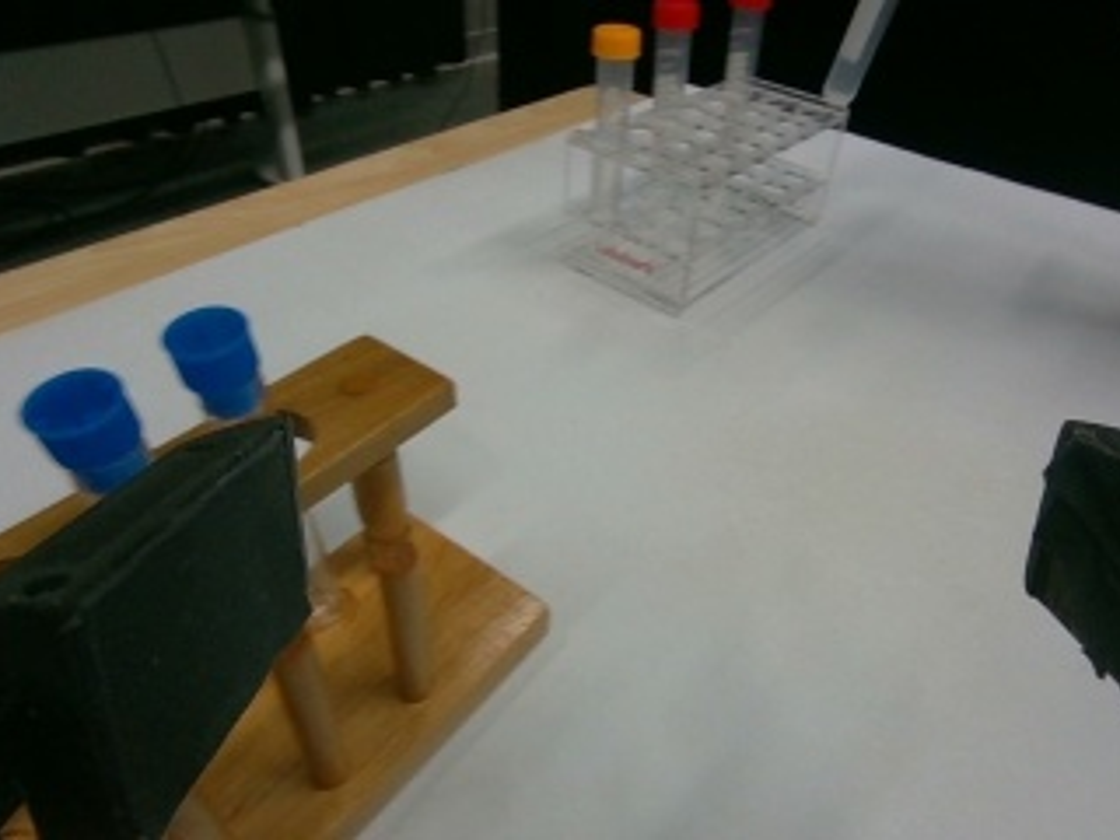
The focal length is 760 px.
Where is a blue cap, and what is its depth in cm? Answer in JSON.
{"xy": [204, 337], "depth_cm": 14.9}
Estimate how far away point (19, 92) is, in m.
1.378
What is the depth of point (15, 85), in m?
1.369
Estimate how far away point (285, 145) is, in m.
1.741
